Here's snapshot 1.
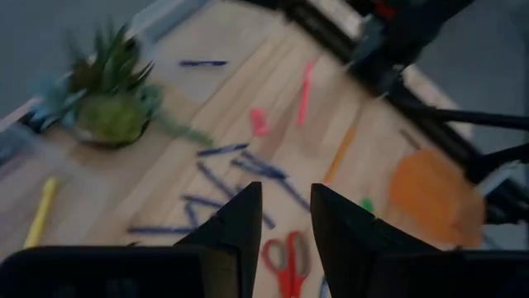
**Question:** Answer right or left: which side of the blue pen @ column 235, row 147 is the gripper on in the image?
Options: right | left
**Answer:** right

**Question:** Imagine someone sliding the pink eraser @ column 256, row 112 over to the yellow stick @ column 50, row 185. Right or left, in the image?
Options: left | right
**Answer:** left

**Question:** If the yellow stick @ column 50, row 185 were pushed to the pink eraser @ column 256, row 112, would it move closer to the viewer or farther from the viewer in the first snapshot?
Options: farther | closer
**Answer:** farther

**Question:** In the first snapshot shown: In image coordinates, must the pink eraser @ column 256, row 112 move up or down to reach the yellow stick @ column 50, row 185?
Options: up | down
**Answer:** down

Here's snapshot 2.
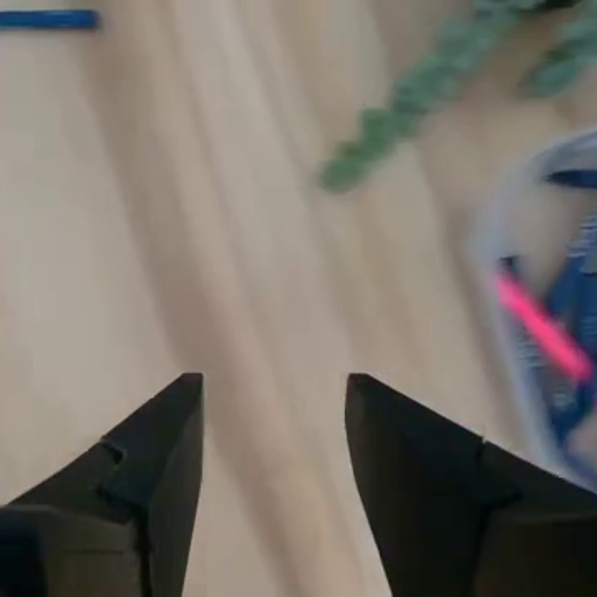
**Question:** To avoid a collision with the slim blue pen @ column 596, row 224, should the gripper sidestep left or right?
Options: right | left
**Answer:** left

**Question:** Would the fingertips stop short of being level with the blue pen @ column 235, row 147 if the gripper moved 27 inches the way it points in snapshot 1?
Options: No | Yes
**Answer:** No

